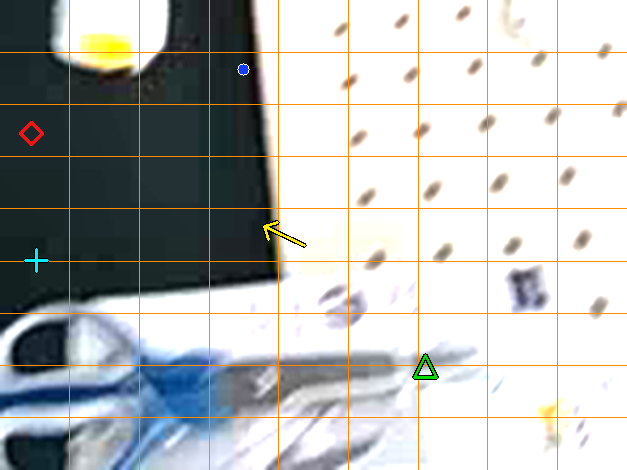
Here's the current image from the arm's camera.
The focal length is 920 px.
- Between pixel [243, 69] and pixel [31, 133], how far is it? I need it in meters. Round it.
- approx 0.13 metres
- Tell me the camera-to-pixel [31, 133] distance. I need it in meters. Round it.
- Pixel [31, 133] sits about 0.52 metres away.
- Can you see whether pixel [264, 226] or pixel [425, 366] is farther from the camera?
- Pixel [264, 226] is deeper.
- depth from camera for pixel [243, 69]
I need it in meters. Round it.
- About 0.51 metres from the camera.
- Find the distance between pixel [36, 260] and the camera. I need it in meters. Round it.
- Maybe 0.50 metres.
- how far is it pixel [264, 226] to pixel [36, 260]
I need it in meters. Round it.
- Somewhere around 0.13 metres.
